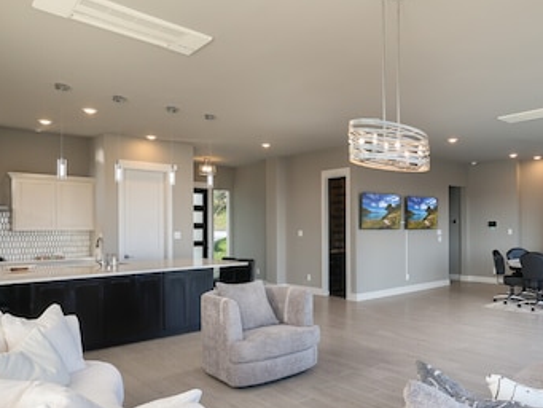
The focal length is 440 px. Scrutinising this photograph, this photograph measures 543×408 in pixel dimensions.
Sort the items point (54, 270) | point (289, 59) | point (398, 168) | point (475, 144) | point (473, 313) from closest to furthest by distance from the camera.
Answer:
point (398, 168) < point (289, 59) < point (54, 270) < point (473, 313) < point (475, 144)

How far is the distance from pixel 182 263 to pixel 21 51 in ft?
9.78

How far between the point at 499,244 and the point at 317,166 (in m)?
4.99

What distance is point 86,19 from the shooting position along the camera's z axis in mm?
3376

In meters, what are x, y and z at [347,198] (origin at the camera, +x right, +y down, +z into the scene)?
(1.49, -0.09, 8.21)

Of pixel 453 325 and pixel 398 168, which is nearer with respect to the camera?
pixel 398 168

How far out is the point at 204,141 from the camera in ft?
25.6

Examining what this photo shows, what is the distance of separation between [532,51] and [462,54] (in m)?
0.58

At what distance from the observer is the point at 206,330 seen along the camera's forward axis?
3.98 meters

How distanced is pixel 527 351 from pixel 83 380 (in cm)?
432

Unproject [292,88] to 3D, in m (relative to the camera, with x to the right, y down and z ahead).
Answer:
(0.25, -1.23, 4.81)

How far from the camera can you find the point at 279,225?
373 inches

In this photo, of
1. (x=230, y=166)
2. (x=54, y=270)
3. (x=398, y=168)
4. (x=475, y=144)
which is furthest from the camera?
(x=230, y=166)

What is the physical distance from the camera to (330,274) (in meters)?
8.73

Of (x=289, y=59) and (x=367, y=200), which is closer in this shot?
(x=289, y=59)

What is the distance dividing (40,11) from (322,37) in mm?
2005

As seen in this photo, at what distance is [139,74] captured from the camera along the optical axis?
4.53m

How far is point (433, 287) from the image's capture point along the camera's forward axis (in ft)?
30.5

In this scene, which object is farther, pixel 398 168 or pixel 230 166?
pixel 230 166

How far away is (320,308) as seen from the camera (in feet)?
23.5

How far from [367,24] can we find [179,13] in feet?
4.42

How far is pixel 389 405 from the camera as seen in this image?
125 inches

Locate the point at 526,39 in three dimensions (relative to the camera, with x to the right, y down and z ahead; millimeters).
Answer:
(2051, -1314, 3386)
